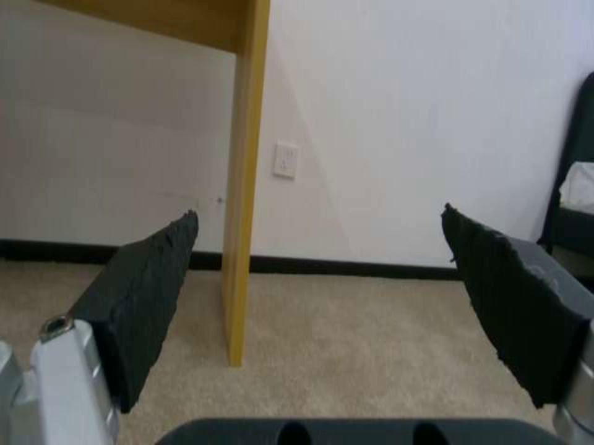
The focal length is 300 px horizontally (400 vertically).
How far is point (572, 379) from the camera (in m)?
0.07
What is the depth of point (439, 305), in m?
1.15
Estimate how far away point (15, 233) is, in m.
0.92
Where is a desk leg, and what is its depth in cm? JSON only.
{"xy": [254, 33], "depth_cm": 57.2}
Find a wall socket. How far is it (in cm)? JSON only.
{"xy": [288, 152], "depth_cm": 111.5}
